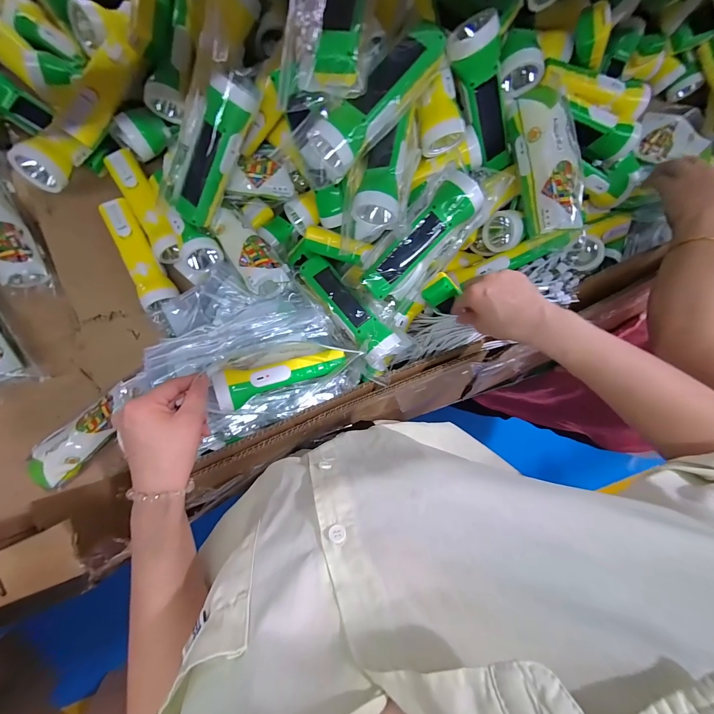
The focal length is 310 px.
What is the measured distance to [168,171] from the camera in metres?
0.41

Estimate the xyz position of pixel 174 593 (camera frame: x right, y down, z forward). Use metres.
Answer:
(-0.156, 0.201, 0.260)

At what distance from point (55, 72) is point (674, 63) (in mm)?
943

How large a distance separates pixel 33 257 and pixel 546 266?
72.4cm

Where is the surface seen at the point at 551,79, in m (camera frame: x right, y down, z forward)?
(0.248, -0.353, 0.408)

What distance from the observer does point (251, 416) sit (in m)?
0.42

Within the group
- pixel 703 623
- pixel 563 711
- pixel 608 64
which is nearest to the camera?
pixel 563 711

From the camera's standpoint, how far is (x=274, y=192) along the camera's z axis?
16.36 inches

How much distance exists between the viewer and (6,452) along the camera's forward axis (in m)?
0.46

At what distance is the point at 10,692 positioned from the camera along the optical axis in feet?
3.07

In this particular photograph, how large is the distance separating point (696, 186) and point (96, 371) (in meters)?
0.86

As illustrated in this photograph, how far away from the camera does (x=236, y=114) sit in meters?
0.34

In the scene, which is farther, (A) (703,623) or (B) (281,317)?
(B) (281,317)

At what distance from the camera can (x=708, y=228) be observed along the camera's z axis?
1.303 feet

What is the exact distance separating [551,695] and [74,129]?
2.079ft

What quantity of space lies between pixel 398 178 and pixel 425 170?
9.6 cm

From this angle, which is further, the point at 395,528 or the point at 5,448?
the point at 5,448

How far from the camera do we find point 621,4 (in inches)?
16.04

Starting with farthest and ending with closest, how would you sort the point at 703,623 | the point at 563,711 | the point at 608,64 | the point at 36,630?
1. the point at 36,630
2. the point at 608,64
3. the point at 703,623
4. the point at 563,711

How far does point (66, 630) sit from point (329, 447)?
4.907 feet

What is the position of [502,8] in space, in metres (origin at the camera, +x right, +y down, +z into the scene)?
(0.151, -0.364, 0.334)

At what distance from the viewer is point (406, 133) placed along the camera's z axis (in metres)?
0.36
